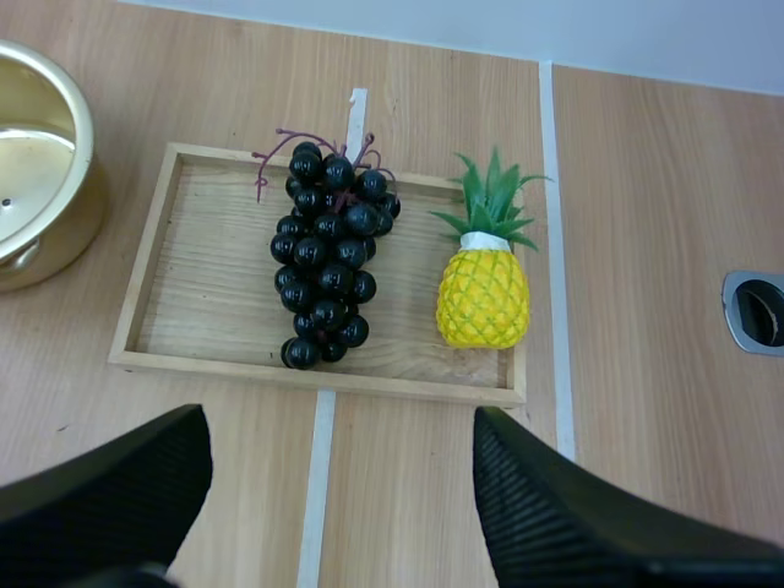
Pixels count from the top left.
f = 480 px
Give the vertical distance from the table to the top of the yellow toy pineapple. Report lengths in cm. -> 7.3 cm
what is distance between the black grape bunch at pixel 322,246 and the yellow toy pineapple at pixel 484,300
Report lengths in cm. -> 10.2 cm
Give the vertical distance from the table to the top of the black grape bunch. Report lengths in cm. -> 5.9 cm
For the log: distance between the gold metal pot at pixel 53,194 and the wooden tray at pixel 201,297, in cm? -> 13.4 cm
